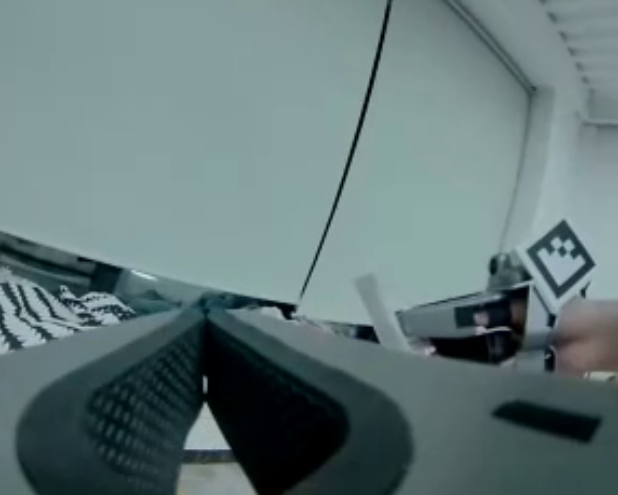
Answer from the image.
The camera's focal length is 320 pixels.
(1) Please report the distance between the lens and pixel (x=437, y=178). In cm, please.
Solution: 195.7 centimeters
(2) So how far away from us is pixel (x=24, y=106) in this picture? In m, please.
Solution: 0.719 meters
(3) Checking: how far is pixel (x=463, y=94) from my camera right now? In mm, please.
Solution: 1927 millimeters
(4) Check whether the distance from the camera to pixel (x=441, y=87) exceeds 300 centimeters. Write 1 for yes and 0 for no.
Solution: 0
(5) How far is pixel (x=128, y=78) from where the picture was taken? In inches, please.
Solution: 34.7 inches
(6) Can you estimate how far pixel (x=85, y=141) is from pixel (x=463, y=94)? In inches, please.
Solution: 83.6 inches
